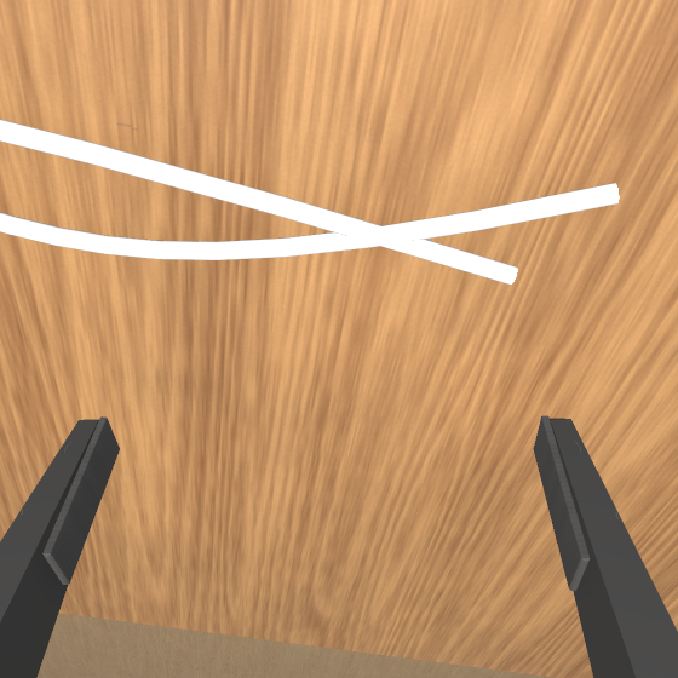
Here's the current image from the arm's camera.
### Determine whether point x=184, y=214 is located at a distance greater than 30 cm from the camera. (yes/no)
No

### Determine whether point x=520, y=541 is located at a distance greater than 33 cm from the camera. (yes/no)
No

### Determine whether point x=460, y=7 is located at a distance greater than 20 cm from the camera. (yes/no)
No

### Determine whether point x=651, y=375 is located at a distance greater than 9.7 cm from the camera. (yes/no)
Yes

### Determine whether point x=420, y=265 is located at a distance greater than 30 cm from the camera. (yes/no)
No

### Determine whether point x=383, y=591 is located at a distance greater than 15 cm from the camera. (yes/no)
Yes

